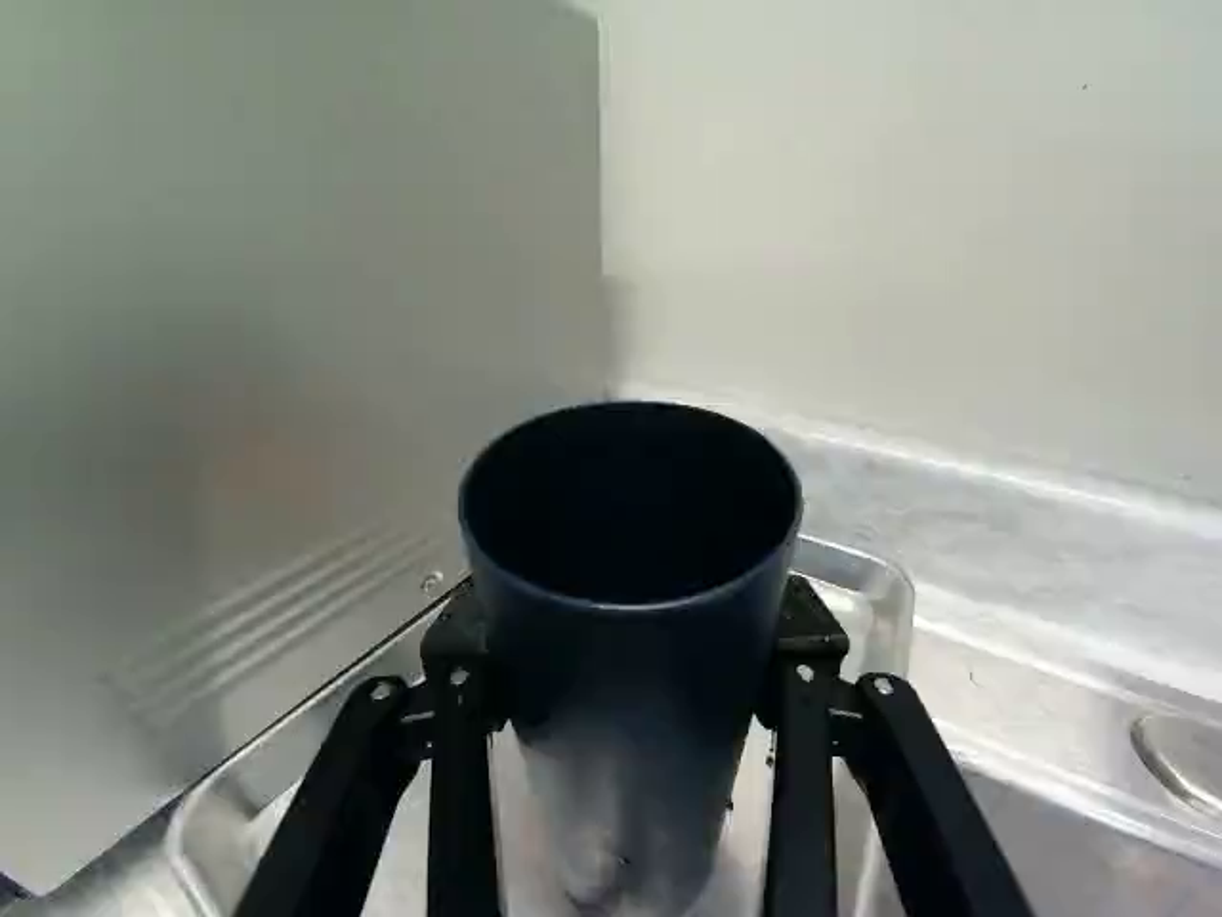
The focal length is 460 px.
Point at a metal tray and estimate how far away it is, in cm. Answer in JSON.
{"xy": [222, 826], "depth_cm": 17.3}
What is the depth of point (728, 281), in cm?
33.5
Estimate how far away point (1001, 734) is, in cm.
22.8
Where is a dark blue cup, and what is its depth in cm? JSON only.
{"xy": [631, 530], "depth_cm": 16.4}
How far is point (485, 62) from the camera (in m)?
0.198
